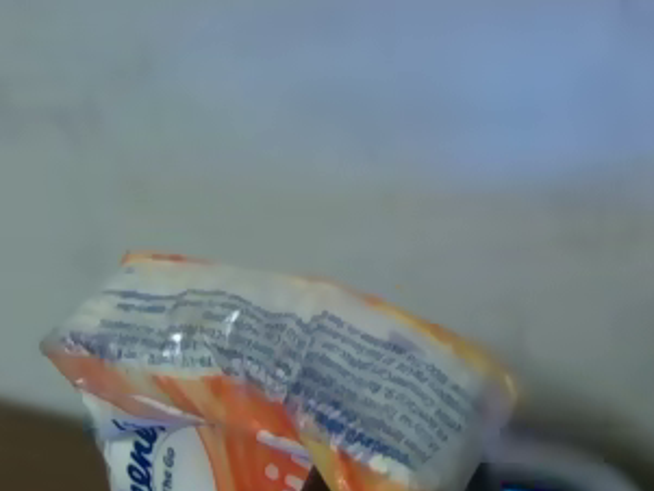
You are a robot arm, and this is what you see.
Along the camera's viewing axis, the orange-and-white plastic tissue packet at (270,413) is 0.089 m out.
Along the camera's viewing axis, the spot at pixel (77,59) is 0.217 m out.
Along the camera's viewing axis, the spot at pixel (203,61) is 0.195 m out.
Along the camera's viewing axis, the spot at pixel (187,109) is 0.206 m out.
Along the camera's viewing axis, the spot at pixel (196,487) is 0.102 m out.
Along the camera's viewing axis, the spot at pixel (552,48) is 0.149 m out.
